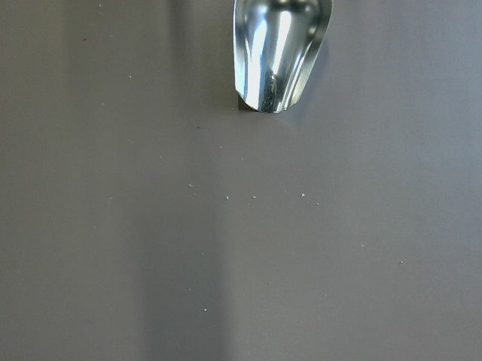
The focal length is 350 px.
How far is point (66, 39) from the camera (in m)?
0.399
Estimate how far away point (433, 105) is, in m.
0.368
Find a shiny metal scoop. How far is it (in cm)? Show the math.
Location: (278, 53)
Opposite edges: (233, 56), (317, 56)
Size in pixels = 317 - 233 = 84 px
Actual size: about 8.5 cm
Depth = focal length * actual size / size in pixels = 350 * 8.5 / 84 = 35.4 cm
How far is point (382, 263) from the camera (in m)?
0.360
